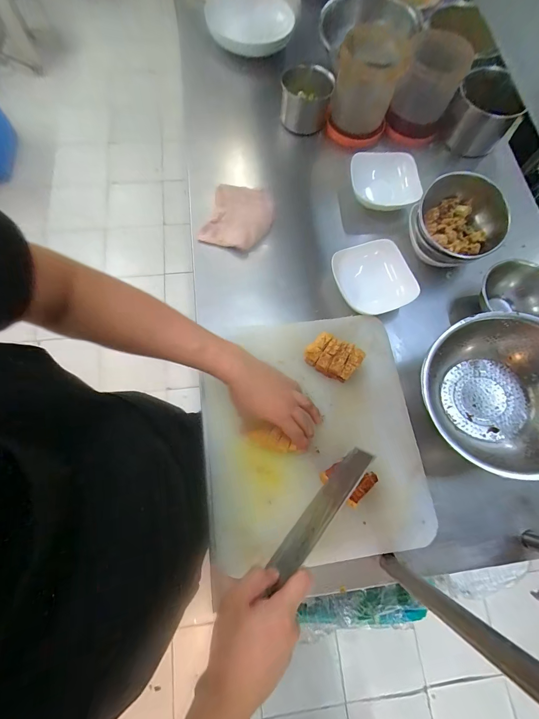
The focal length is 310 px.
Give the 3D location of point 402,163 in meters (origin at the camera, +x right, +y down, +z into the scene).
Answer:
(0.288, -0.425, 0.668)

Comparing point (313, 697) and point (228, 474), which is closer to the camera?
point (228, 474)

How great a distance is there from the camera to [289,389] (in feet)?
1.475

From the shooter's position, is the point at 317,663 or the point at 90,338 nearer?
the point at 90,338

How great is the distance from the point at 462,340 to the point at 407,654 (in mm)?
1322

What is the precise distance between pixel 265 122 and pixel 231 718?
1.279 meters

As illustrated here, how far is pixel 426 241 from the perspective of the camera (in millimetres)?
611

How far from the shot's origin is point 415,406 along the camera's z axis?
0.617 meters

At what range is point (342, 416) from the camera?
20.42 inches

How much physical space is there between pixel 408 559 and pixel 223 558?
0.986ft

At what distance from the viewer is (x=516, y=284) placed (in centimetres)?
59.9

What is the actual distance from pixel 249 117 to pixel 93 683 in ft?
4.248

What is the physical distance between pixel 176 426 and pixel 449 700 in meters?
1.646

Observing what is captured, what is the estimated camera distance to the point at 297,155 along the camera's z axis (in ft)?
2.440

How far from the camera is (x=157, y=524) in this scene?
436 millimetres

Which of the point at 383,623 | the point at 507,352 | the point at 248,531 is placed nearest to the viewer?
the point at 248,531

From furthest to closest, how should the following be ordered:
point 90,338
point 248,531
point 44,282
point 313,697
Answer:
point 313,697
point 248,531
point 90,338
point 44,282

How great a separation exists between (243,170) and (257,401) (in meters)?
0.574

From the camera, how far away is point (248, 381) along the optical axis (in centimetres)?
42.0

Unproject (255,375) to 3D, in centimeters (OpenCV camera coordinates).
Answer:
(-1.9, 2.2, 42.0)

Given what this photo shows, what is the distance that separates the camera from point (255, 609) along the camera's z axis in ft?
1.046

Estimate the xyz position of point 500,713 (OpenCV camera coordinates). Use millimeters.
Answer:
(850, 1303, 1134)

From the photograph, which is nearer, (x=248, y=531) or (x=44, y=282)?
(x=44, y=282)
